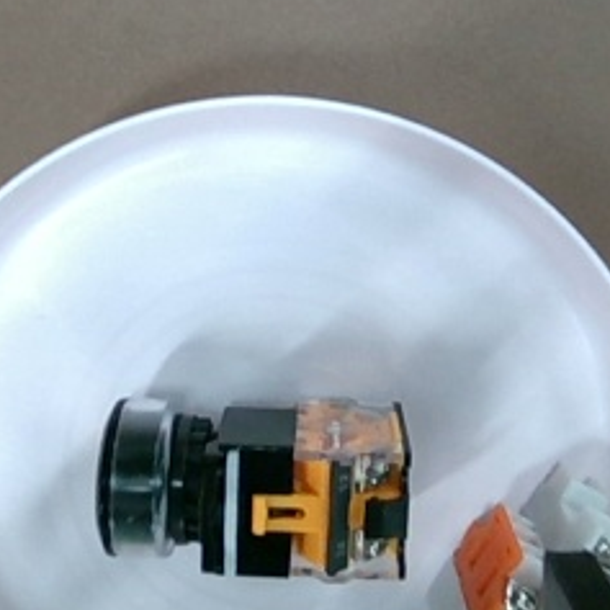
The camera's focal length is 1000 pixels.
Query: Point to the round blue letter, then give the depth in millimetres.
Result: I can't spot any round blue letter.
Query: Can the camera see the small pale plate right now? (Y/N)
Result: Y
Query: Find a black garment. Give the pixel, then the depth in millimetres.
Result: I can't find the black garment in this picture.
